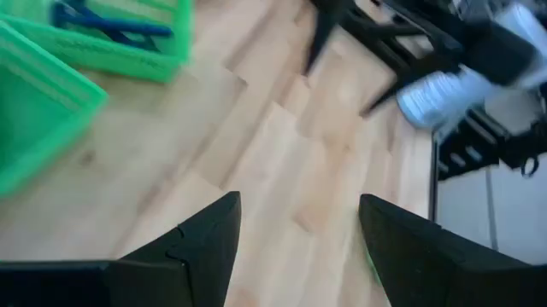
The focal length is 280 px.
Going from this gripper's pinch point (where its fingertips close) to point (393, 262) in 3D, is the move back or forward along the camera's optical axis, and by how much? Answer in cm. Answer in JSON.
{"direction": "back", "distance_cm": 2.8}

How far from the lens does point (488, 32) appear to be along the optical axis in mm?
173

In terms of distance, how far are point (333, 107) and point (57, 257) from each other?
0.387 meters

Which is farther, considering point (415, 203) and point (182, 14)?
point (415, 203)

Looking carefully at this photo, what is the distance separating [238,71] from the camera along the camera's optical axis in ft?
1.250

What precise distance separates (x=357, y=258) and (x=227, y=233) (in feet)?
1.030

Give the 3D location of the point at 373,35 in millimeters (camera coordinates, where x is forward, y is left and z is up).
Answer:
(548, -193, 241)

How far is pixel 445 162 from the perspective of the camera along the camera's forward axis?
28.82 inches

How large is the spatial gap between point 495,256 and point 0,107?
1.119 feet

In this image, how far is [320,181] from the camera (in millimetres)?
375

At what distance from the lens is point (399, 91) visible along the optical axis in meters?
0.220

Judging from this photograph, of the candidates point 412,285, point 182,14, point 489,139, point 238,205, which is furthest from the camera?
point 489,139

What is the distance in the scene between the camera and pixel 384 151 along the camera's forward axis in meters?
0.465

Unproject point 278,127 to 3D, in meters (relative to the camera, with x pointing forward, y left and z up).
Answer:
(0.377, -0.003, 0.039)

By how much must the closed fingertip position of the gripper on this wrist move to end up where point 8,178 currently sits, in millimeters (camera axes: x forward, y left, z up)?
(71, 186, 4)

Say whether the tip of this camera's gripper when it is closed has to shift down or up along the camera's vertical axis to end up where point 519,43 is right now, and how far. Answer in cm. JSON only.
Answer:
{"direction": "up", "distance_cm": 9.0}

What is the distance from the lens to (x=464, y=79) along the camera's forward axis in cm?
44.3

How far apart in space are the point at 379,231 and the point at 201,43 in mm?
356

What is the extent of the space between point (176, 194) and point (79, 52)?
163mm

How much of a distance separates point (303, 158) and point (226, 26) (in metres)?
0.224

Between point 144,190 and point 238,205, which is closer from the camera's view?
point 238,205

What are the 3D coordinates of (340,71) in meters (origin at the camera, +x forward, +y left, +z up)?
(0.493, -0.115, 0.152)

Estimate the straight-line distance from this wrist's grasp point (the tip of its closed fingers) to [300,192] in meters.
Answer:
0.246

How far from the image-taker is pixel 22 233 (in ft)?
0.704

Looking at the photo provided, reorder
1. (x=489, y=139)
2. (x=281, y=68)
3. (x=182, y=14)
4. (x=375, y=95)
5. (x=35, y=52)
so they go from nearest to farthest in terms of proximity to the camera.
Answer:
(x=35, y=52)
(x=182, y=14)
(x=281, y=68)
(x=375, y=95)
(x=489, y=139)

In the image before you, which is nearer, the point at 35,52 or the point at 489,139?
the point at 35,52

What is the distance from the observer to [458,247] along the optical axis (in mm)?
64
